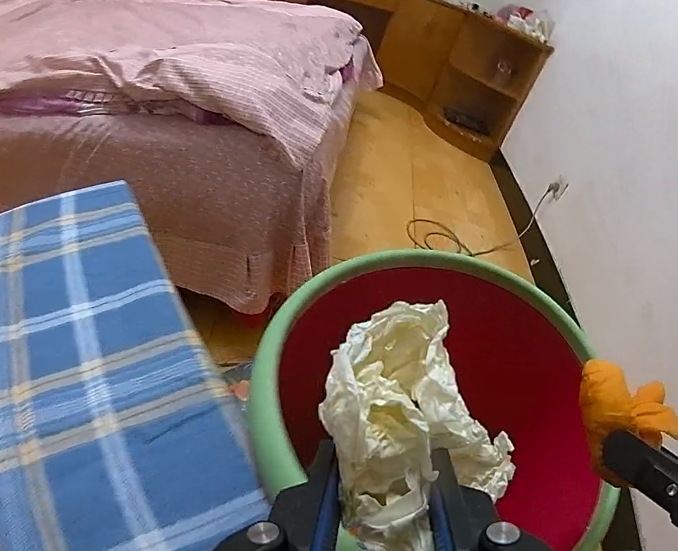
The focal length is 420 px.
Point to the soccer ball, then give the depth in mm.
I can't spot any soccer ball.
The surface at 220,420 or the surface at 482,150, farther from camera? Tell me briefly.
I'd go with the surface at 482,150.
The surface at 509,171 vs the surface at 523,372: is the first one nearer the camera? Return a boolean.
False
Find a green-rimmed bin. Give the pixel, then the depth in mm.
286,332, 223 millimetres
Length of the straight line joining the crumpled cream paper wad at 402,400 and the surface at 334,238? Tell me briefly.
approx 1225 millimetres
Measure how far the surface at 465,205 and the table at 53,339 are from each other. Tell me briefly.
~1768 millimetres
